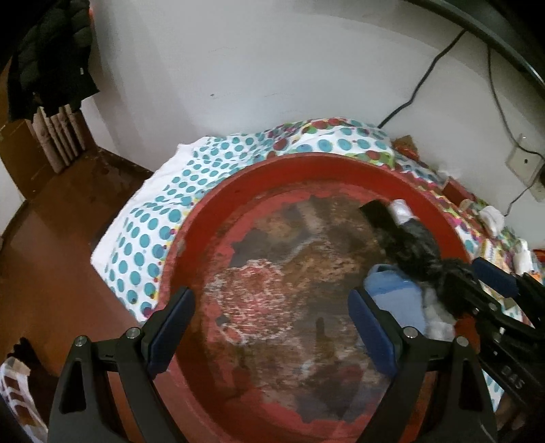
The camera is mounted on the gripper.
foreground pick, the spot at pixel (374, 120) vs the spot at pixel (284, 297): the spot at pixel (284, 297)
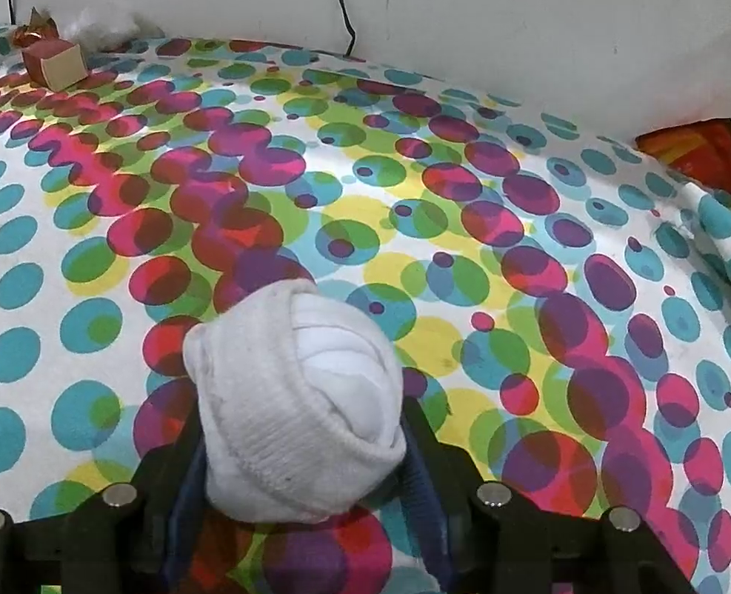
foreground pick, the spot at pixel (318, 458) vs the spot at pixel (69, 139): the spot at pixel (318, 458)
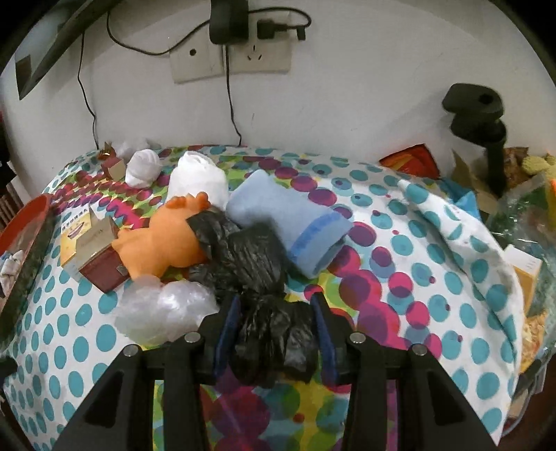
foreground pick, the spot at pixel (414, 165) vs the spot at pixel (385, 208): the spot at pixel (385, 208)
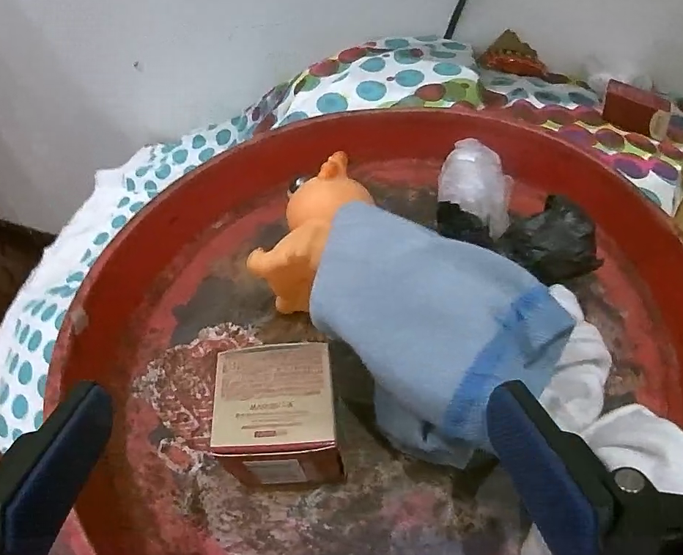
foreground pick, the spot at pixel (448, 92) vs the spot at pixel (428, 245): the spot at pixel (428, 245)
